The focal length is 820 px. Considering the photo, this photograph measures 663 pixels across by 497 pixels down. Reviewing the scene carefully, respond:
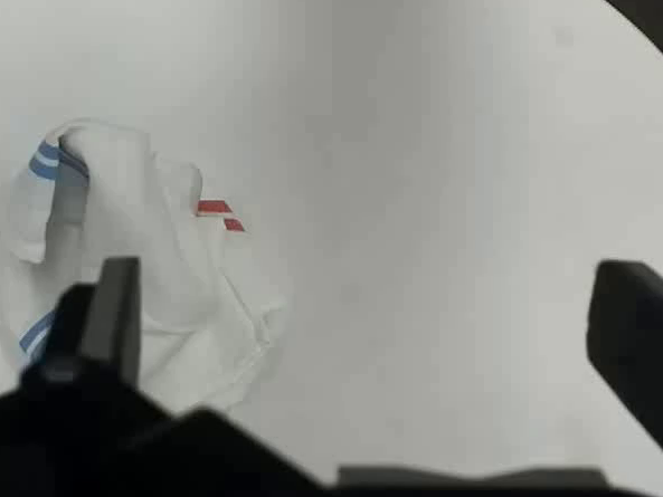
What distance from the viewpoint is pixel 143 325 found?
57.3 cm

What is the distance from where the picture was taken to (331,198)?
68.2 cm

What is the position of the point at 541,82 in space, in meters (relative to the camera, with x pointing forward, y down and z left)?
(0.682, -0.134, -0.165)

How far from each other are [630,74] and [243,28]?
31.2 centimetres

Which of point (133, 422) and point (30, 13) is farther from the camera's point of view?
point (30, 13)

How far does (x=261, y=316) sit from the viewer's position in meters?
0.670

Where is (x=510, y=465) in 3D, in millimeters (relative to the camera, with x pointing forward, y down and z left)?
(790, 195, -158)

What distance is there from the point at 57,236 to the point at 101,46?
0.153 m

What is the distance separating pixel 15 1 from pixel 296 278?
0.320 metres

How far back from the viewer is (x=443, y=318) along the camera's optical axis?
734mm

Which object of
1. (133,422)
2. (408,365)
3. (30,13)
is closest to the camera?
(133,422)

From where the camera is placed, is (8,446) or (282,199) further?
(282,199)

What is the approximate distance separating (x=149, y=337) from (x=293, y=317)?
0.533ft

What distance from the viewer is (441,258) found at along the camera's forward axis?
715mm

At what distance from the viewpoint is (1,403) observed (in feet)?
0.372

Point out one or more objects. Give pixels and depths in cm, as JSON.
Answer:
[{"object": "table", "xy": [441, 127], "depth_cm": 67.9}]

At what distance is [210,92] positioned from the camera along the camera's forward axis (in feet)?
2.099

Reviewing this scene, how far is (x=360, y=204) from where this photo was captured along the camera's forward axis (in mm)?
688
